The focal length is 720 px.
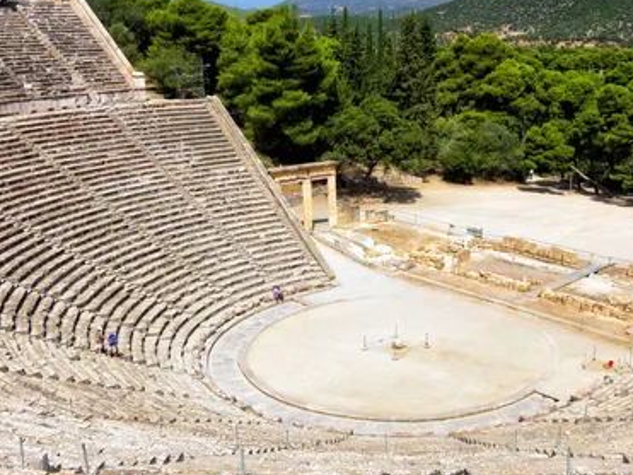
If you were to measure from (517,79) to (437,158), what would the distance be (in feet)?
23.6

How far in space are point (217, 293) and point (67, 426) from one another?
11.5m

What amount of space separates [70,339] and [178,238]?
6.95 m

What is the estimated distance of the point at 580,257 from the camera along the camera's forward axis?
28140mm

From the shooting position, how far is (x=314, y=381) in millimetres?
18287

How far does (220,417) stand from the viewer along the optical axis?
50.2 feet

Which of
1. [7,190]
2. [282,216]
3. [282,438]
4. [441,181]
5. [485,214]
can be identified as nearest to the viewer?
[282,438]

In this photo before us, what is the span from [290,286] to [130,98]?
47.2 ft

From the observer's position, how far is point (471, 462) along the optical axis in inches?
398

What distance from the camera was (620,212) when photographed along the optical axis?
36.0m

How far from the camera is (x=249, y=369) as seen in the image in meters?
19.2

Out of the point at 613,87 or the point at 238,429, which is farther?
the point at 613,87

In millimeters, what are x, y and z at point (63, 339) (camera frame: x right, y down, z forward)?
(-6124, 2483, 17988)

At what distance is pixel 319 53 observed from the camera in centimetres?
3776

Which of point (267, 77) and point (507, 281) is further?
point (267, 77)

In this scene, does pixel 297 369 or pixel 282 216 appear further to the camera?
pixel 282 216

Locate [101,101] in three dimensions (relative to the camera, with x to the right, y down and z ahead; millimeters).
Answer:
(-9016, -5716, 31233)

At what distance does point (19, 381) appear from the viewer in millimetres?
14276

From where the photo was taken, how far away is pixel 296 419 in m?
16.6

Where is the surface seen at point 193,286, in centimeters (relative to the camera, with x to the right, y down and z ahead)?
(-385, 154, 2301)

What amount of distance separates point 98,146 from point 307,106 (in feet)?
42.1

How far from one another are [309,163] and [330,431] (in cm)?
2038

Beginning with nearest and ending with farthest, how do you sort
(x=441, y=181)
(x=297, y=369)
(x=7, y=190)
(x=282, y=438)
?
1. (x=282, y=438)
2. (x=297, y=369)
3. (x=7, y=190)
4. (x=441, y=181)
